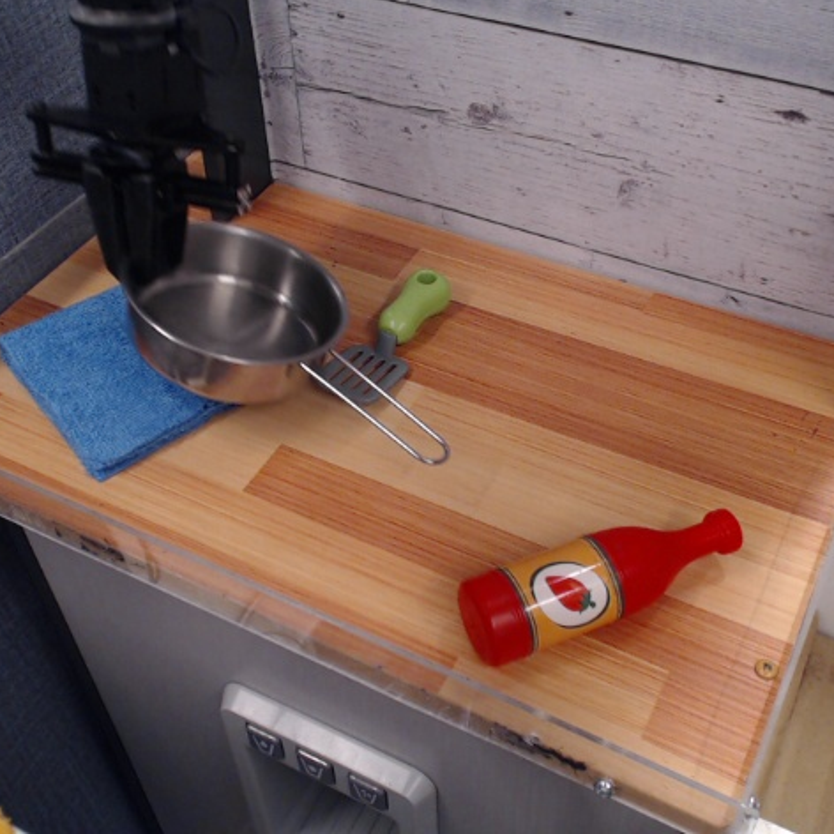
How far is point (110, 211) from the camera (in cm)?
45.6
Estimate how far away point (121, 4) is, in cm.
41.4
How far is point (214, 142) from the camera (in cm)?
43.4
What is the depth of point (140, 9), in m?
0.415
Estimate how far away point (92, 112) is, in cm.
43.9
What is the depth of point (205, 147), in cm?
43.1
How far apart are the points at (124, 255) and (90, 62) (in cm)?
8.3
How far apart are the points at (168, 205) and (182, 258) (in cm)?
3.4
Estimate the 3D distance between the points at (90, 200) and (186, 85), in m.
0.063
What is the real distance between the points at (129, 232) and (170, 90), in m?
0.066
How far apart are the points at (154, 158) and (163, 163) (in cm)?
0.7
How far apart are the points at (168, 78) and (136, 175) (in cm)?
4.2
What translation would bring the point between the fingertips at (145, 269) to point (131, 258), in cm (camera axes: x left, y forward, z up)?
0.6, -0.2, 0.5
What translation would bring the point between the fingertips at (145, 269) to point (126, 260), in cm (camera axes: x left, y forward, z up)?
0.7, -0.5, 0.3
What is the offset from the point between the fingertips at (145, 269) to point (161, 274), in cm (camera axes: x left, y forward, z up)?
-0.8, -0.6, -0.3
